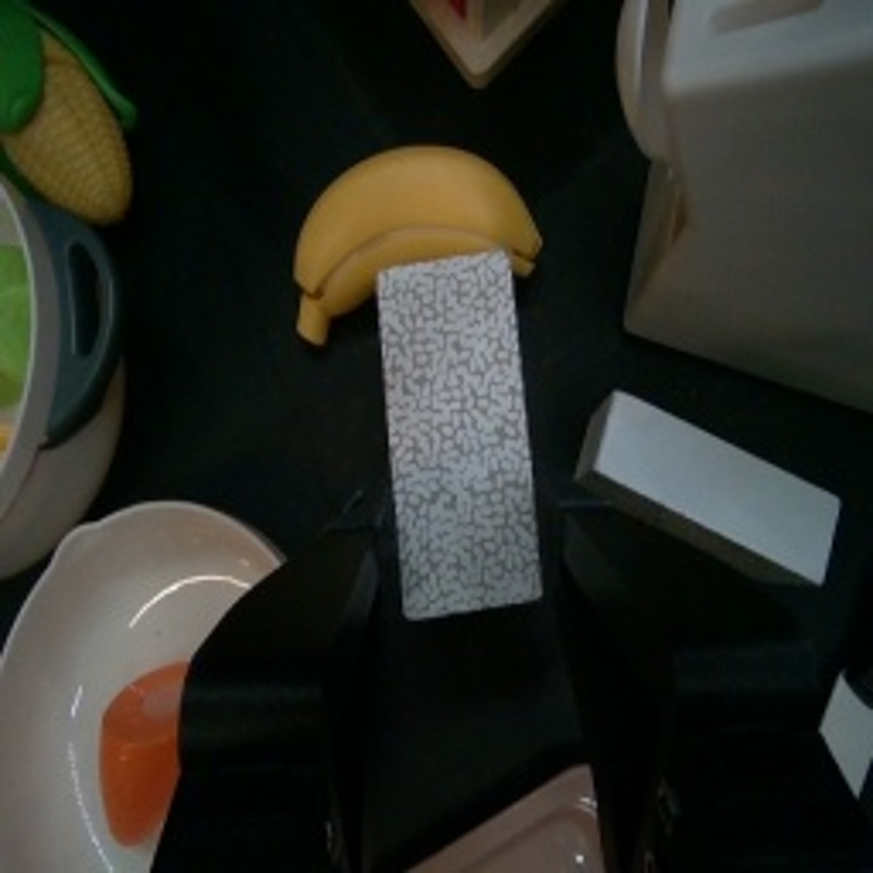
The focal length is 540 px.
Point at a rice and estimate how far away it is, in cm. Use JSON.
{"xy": [462, 427], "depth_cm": 12.9}
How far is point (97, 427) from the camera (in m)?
0.19
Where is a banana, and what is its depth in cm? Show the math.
Location: (404, 233)
Edge pixels: (294, 267), (517, 192)
Size in the image = √((517 − 294)² + (267 − 192)²) = 235 px
Real size ≈ 8.4 cm
Depth = focal length × real size / size in the image = 540 × 8.4 / 235 = 19.3 cm
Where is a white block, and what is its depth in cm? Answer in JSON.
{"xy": [711, 485], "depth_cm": 16.4}
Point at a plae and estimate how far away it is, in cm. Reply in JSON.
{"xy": [151, 564], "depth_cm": 19.4}
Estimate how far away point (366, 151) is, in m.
0.23
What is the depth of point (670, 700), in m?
0.07
